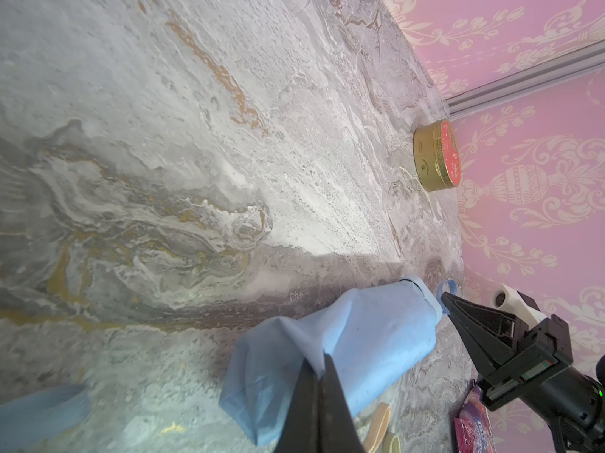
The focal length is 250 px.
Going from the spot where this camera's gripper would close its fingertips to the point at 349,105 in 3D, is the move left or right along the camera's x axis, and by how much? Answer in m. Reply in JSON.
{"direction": "right", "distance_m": 0.040}

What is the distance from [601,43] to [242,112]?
2.210 ft

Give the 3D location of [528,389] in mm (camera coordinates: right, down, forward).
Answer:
(211, 142, 224)

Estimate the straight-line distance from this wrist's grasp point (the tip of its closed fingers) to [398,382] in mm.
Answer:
221

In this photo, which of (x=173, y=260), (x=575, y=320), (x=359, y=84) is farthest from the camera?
(x=575, y=320)

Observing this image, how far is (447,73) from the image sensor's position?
51.2cm

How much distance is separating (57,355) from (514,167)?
70.7cm

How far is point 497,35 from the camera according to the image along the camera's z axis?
1.384 ft

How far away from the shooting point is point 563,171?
461mm

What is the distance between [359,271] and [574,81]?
0.613 m

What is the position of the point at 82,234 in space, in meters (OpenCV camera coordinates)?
(-0.082, 0.003, 0.102)

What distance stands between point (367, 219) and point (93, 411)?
0.722 feet

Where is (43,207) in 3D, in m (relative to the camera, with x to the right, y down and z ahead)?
(-0.090, -0.006, 0.096)

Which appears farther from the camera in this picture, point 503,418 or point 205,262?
point 503,418

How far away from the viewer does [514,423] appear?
48.9 cm

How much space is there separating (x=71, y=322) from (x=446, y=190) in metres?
0.533

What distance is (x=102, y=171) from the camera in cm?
10.8

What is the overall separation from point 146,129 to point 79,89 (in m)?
0.024

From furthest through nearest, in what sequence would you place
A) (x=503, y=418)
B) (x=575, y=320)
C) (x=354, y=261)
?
(x=503, y=418)
(x=575, y=320)
(x=354, y=261)

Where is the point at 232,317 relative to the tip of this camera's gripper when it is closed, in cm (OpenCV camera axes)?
(-4.4, -0.3, 4.5)

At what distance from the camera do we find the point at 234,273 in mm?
144

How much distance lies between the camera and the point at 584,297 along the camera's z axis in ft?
1.412

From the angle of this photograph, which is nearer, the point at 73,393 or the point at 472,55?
the point at 73,393

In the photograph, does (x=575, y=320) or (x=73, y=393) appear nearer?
(x=73, y=393)

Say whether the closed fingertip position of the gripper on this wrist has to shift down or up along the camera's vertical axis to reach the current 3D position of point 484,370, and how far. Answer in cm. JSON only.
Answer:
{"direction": "down", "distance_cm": 9.0}

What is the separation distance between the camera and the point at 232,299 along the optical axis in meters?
0.142

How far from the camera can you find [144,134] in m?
0.119
